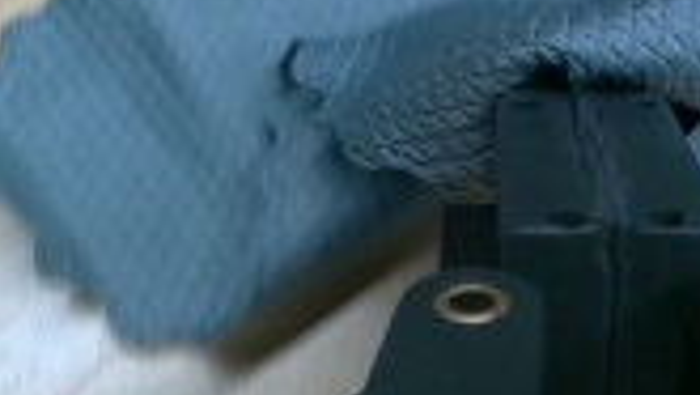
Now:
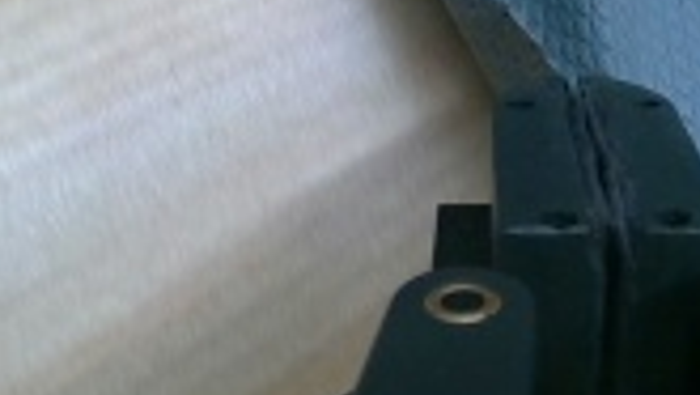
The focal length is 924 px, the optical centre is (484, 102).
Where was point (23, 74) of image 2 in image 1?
out of view
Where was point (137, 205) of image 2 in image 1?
out of view
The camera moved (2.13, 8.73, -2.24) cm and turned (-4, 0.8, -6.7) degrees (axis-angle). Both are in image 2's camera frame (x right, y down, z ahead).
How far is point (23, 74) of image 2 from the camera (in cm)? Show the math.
Match in image 1: out of view, so can't triangulate
Depth by eye ≈ 12.5 cm
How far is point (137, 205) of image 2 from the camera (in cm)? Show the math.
Match in image 1: out of view, so can't triangulate
Depth by eye ≈ 12.1 cm
